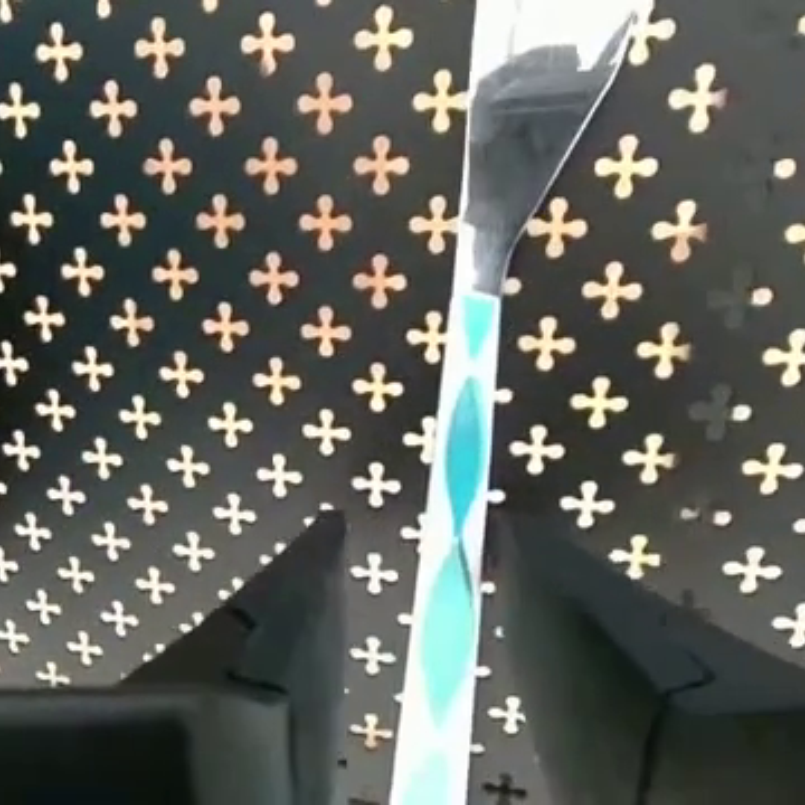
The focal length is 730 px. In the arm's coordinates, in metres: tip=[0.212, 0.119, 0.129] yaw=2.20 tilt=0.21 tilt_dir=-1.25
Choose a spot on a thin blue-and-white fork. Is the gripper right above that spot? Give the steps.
Thin blue-and-white fork: at (459, 423)
Going straight down, the gripper lands at: (417, 535)
Error right in the picture ≈ 0.006 m
Error up in the picture ≈ 0.018 m
Picture right, in the arm's axes = (cos(yaw), sin(yaw)) = (cos(2.20), sin(2.20)) = (-0.589, 0.808)
Picture up, in the arm's axes = (-sin(yaw), cos(yaw)) = (-0.808, -0.589)
Move = error right * picture right + error up * picture up = 0.006 * (-0.589, 0.808) + 0.018 * (-0.808, -0.589) = (-0.018, -0.006) m
New position = tip + move = (0.212, 0.119) + (-0.018, -0.006) = (0.194, 0.113) m
Length of the move = sqrt((-0.018)^2 + (-0.006)^2) = 0.019 m
Lined up (within 0.02 m)? 0.019 < 0.02, so yes
